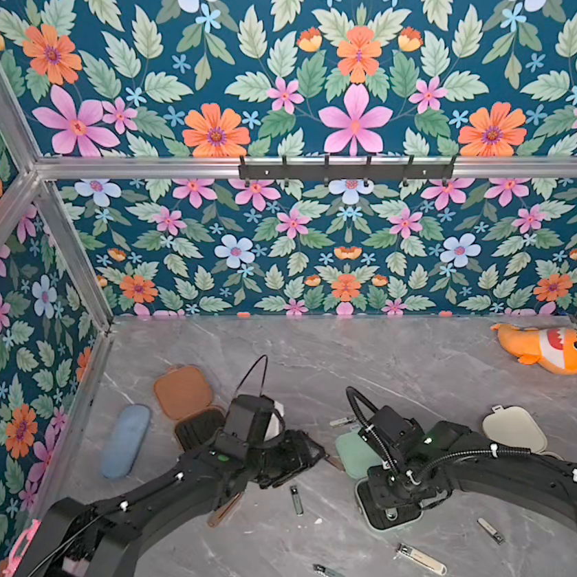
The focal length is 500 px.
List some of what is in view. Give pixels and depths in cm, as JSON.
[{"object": "small green nail clipper", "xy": [331, 573], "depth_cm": 85.1}, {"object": "small silver nail clipper", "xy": [492, 530], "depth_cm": 89.2}, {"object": "cream large nail clipper", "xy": [407, 551], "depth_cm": 86.7}, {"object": "orange clownfish plush toy", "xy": [558, 349], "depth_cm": 105.7}, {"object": "black hook rail", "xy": [326, 171], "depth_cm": 94.0}]
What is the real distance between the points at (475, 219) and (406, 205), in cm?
15.5
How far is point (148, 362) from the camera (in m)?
1.151
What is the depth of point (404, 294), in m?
1.217
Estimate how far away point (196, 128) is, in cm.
90.8
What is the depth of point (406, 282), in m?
1.191
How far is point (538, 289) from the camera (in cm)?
120.8
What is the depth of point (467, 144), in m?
0.932
